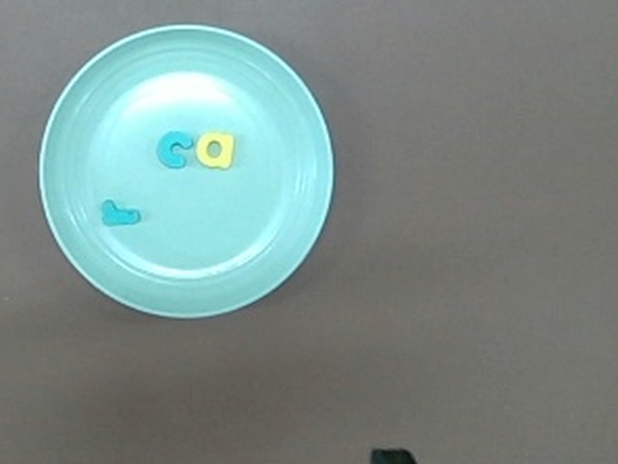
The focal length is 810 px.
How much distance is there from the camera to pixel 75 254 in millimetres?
534

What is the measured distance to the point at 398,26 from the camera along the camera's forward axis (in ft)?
1.87

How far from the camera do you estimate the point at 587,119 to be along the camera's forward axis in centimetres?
59.9

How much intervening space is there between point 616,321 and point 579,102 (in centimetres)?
16.0

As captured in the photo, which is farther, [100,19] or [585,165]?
[585,165]

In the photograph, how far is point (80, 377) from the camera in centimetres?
57.1

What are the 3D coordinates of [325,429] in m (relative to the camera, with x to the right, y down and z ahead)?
(0.010, 0.141, 0.603)

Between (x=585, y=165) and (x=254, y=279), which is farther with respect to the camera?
(x=585, y=165)

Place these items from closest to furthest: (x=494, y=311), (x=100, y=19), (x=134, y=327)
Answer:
(x=100, y=19)
(x=134, y=327)
(x=494, y=311)

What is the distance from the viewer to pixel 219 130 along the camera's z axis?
1.820 feet

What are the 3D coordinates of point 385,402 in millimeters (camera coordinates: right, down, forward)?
(53, 122, 607)

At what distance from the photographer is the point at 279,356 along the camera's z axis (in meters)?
0.59

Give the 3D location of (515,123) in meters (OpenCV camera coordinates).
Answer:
(0.143, -0.077, 0.592)

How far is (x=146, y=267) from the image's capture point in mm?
557

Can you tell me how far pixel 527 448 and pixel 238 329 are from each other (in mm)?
228

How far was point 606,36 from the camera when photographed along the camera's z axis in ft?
1.94

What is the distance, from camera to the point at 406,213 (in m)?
0.59

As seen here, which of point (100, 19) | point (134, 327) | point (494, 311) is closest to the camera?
point (100, 19)

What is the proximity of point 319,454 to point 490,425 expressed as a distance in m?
0.12

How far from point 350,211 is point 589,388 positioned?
218 millimetres

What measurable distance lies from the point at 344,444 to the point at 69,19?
0.36m

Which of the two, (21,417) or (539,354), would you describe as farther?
(539,354)

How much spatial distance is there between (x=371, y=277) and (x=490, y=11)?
20.5cm
